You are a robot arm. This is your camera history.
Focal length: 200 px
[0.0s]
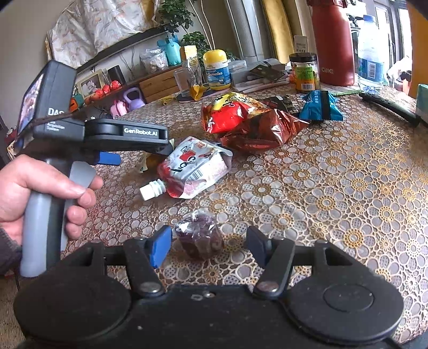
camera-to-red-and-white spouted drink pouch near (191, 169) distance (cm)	20.8
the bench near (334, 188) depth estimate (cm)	17.4
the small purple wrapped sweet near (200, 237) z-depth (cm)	14.4
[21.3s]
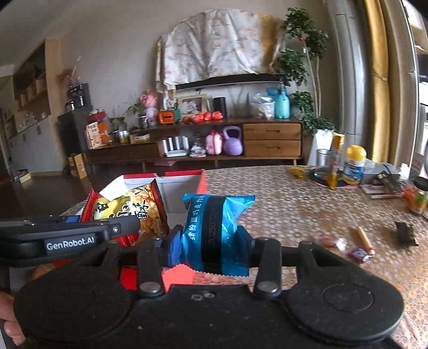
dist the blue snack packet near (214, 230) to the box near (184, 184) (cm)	31.9
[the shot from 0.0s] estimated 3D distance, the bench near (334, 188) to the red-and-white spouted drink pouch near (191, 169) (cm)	15.0
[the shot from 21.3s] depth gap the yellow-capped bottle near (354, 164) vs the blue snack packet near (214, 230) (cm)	32.4
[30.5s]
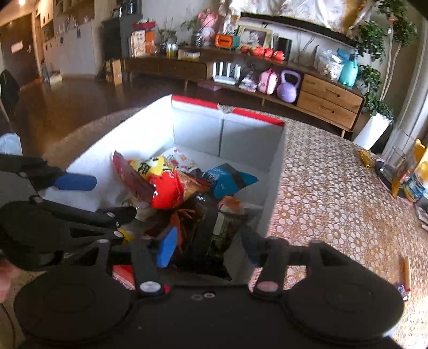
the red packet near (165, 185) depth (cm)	20.7
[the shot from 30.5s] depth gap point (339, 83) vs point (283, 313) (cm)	107.7
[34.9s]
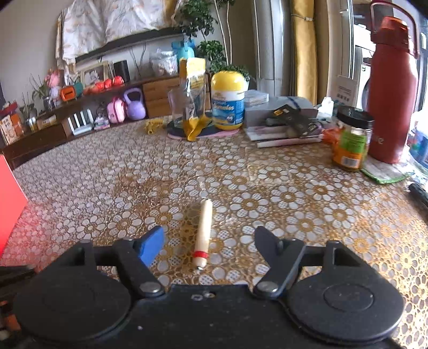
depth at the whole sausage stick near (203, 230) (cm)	18.1
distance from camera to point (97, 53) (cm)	126.0
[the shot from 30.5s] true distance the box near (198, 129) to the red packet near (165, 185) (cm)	17.8
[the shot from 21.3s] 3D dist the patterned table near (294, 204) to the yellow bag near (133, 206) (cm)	37.1
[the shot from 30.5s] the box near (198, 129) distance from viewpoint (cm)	35.2
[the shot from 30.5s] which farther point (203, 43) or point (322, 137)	point (203, 43)
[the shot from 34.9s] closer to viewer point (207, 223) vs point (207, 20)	point (207, 223)
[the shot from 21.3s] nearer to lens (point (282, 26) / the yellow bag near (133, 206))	yellow bag near (133, 206)
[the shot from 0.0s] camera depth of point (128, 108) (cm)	154.9
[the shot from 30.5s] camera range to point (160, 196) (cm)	20.1
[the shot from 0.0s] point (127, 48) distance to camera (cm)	143.8
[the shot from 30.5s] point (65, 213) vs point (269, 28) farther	point (269, 28)
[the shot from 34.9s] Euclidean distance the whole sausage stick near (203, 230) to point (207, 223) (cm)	0.9
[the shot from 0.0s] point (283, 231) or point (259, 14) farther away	point (259, 14)
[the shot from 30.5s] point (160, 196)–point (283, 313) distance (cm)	17.4
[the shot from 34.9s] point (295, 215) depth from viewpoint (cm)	19.9
